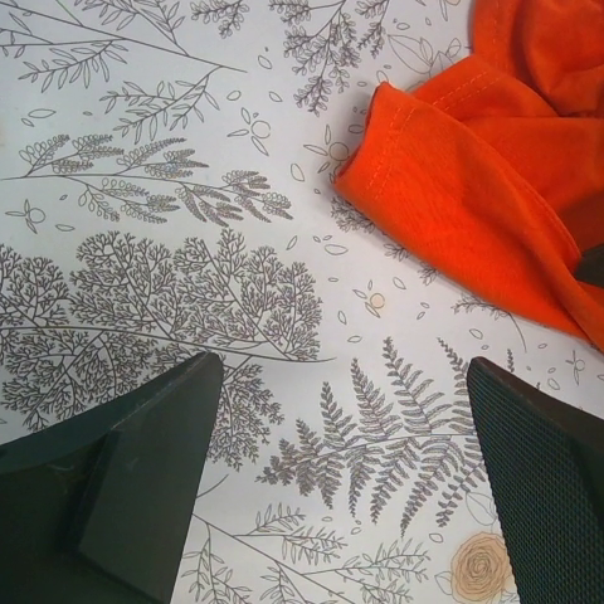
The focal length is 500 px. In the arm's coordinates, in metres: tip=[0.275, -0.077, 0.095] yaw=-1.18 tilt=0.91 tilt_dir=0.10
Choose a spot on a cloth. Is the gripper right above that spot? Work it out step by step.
Cloth: pixel (590, 118)
Where the gripper would land: (280, 342)
Offset right in the picture: about 0.152 m
Offset up in the picture: about 0.112 m
Picture right, in the arm's axes = (cos(yaw), sin(yaw)) = (cos(-1.18), sin(-1.18)) = (0.381, -0.925)
Picture up, in the arm's axes = (-sin(yaw), cos(yaw)) = (0.925, 0.381)
Move = offset right * picture right + offset up * picture up = 0.152 * (0.381, -0.925) + 0.112 * (0.925, 0.381) = (0.162, -0.098) m
New position = tip + move = (0.275, -0.077) + (0.162, -0.098) = (0.437, -0.175) m
Length of the move = sqrt(0.162^2 + (-0.098)^2) = 0.189 m
Lined up (within 0.02 m)? 0.189 >= 0.02, so no
